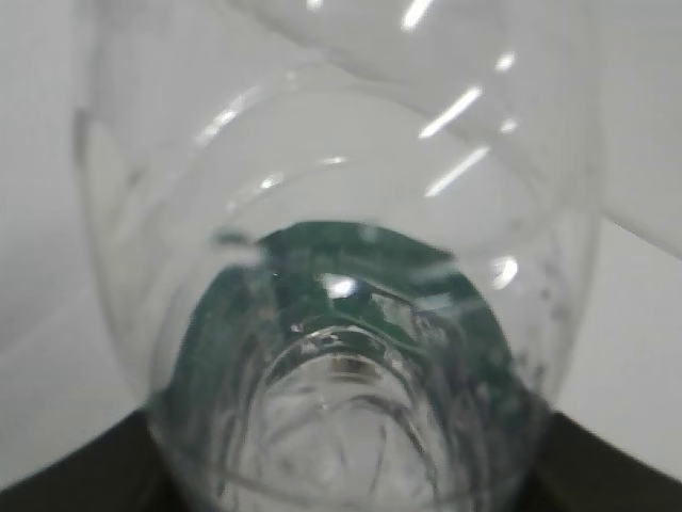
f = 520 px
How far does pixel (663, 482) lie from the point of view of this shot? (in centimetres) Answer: 6.2 cm
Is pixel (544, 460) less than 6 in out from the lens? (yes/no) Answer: Yes
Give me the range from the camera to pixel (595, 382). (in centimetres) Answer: 38.2 cm
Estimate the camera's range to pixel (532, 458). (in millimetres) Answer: 72 mm
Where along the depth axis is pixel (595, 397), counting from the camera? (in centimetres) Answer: 37.5 cm
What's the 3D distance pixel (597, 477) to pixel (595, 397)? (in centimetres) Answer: 35.3 cm
